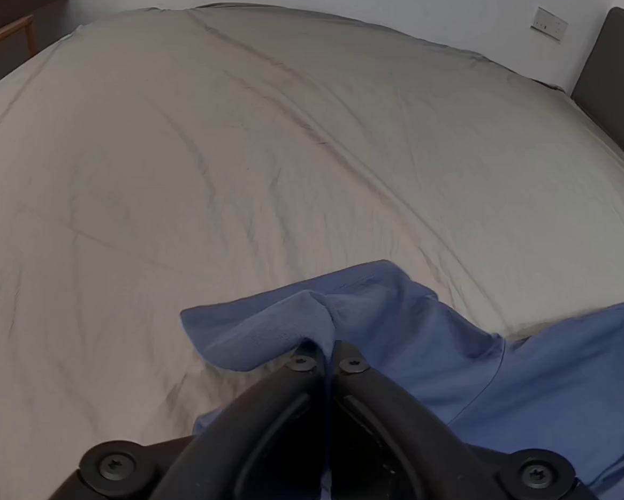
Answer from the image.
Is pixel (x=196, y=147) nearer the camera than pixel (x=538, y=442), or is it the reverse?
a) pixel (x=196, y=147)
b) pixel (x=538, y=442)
b) pixel (x=538, y=442)
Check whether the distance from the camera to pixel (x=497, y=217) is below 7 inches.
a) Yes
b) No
b) No
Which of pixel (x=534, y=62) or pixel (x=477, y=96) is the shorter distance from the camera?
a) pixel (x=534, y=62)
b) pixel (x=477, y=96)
b) pixel (x=477, y=96)
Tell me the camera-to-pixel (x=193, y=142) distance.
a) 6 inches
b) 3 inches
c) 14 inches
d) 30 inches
c) 14 inches
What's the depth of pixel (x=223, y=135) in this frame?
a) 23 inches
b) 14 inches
b) 14 inches
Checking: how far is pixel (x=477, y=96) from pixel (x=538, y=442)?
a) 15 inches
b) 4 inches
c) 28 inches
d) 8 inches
c) 28 inches
